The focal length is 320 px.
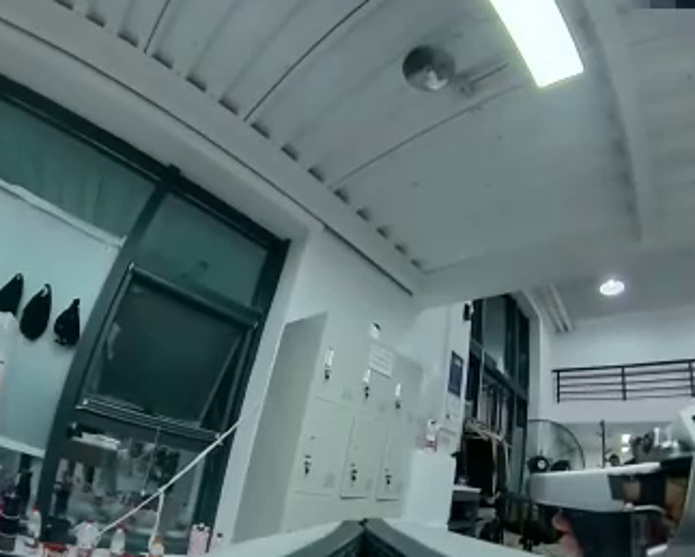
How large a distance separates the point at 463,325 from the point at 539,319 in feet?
10.831

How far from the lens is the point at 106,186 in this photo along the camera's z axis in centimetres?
185.8

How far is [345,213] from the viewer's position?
100.52 inches

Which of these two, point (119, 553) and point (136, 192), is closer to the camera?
point (119, 553)

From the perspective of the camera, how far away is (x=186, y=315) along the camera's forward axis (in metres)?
1.964

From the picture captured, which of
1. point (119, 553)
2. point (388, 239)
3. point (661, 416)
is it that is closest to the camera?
point (119, 553)

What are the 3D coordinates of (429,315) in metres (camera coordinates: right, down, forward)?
(0.828, 0.354, 3.231)

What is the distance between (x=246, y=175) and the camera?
2.104m

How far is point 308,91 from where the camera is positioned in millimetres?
1843

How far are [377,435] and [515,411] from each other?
4.677 metres

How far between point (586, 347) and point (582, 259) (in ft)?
17.144

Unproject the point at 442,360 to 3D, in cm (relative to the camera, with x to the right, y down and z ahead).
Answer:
(98.7, 82.7, 321.1)

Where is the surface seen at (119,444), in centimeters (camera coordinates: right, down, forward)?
(-134.4, 87.7, 150.5)

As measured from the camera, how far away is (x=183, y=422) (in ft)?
6.248

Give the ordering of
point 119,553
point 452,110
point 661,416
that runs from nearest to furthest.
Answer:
point 119,553
point 452,110
point 661,416

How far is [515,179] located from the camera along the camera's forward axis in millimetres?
1997

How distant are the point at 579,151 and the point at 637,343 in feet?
19.436

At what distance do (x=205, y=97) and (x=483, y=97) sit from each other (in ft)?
5.223

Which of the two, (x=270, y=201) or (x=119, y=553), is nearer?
(x=119, y=553)

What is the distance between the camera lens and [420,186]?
2.263 m

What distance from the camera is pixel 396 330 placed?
9.195ft

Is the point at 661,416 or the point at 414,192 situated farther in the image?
the point at 661,416

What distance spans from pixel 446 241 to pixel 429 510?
2.095m
